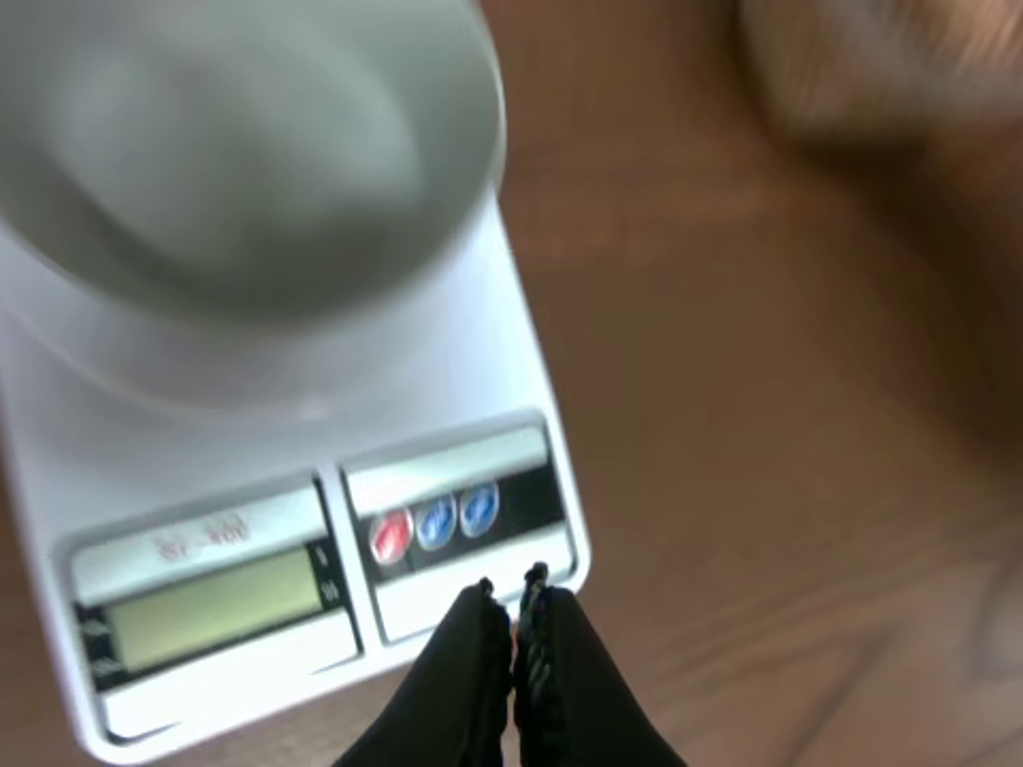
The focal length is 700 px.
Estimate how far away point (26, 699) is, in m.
0.185
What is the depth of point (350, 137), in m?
0.207
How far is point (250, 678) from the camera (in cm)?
19.2
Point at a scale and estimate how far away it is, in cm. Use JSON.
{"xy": [271, 488], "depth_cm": 19.8}
